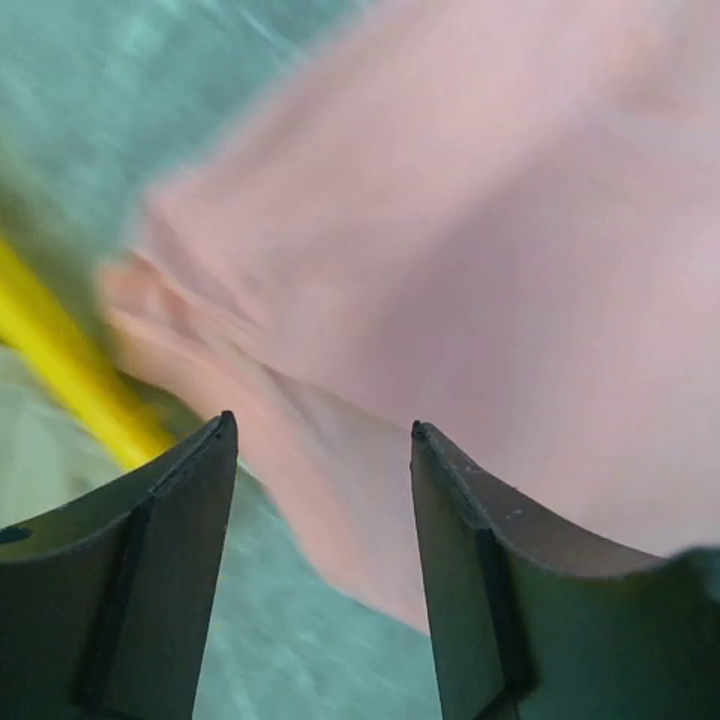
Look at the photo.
the pink cloth near column 522, row 225 left or right of hand: right
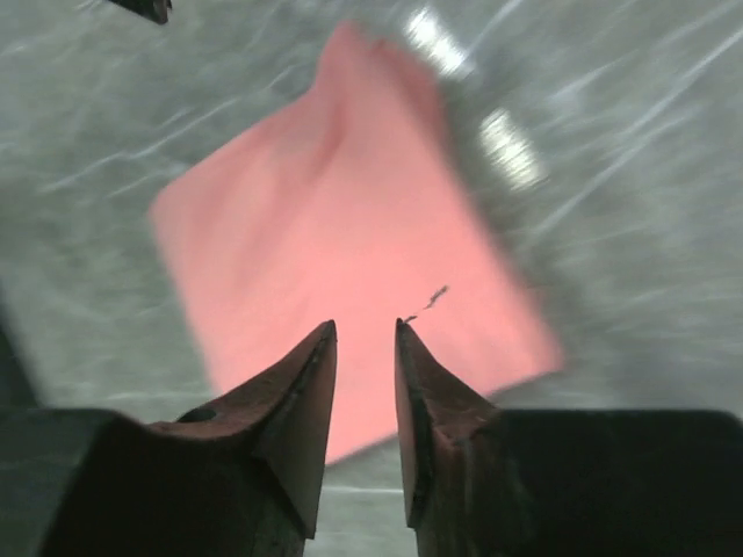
the pink cloth near column 331, row 214 left or right of hand: left
